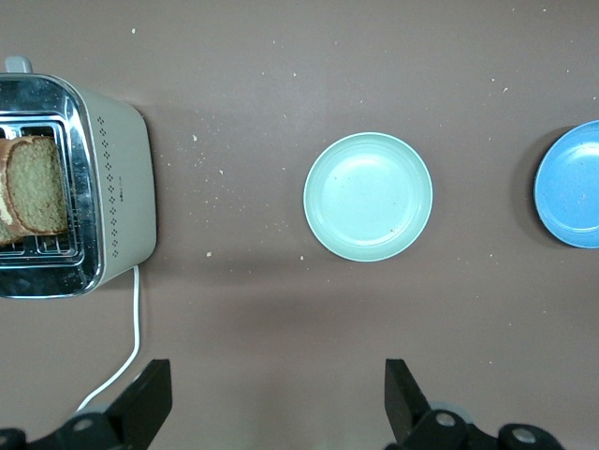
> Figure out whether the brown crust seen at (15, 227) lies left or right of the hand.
Left
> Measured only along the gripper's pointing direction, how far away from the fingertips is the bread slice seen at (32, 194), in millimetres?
214 millimetres
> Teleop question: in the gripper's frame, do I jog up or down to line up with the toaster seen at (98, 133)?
Up
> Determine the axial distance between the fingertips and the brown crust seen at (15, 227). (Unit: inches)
8.0 inches
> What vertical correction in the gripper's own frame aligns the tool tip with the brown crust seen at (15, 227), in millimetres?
Up: 46 millimetres
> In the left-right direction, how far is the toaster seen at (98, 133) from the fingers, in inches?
Left: 8.7 inches
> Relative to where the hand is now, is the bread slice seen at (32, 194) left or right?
Left
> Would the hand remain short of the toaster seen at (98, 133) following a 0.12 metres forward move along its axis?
Yep
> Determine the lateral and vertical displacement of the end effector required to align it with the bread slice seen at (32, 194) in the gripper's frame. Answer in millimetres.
Left: 269 millimetres, up: 79 millimetres
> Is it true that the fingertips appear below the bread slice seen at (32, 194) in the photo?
Yep
